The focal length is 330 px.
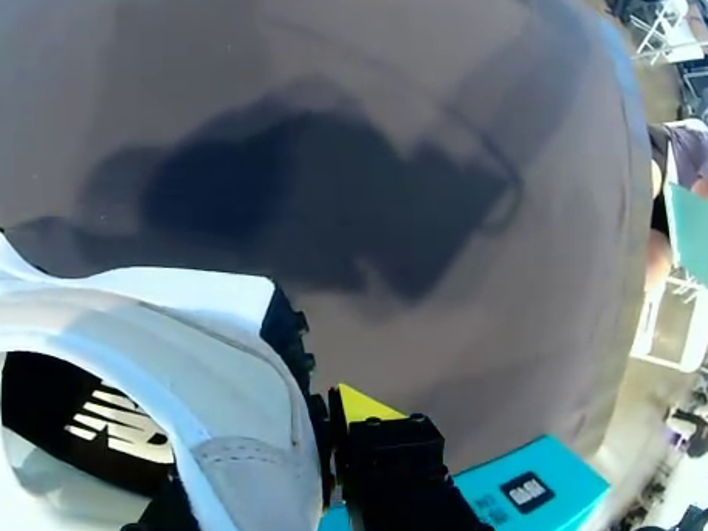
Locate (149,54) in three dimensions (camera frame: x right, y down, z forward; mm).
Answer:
(-142, -155, 166)

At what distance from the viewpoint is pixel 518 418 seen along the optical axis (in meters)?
0.330

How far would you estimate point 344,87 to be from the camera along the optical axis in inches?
8.38

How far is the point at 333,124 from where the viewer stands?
0.706ft

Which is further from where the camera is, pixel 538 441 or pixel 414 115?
pixel 538 441

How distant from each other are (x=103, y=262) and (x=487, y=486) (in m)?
0.433

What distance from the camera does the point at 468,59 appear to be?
0.239 meters

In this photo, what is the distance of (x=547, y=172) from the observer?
11.15 inches

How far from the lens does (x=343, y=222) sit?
0.228 m

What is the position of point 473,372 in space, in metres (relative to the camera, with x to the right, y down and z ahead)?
(0.116, 0.101, 0.289)

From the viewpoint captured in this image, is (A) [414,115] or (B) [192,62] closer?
(B) [192,62]

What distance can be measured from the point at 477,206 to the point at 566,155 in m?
0.151

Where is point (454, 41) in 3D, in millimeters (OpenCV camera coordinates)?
(97, -197, 232)

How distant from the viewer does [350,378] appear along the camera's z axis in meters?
0.251

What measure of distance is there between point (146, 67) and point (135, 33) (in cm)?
3.7

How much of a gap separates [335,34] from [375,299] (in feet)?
0.674

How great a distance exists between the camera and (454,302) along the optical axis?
0.267 metres

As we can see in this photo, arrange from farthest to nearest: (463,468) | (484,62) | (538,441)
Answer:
(538,441) → (463,468) → (484,62)

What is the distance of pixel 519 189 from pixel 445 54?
13.7 centimetres

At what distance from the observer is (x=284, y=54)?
0.196 meters

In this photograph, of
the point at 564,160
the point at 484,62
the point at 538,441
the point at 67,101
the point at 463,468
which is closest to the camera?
the point at 67,101

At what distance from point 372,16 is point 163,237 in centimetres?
23.6

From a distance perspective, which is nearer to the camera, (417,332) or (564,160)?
(417,332)
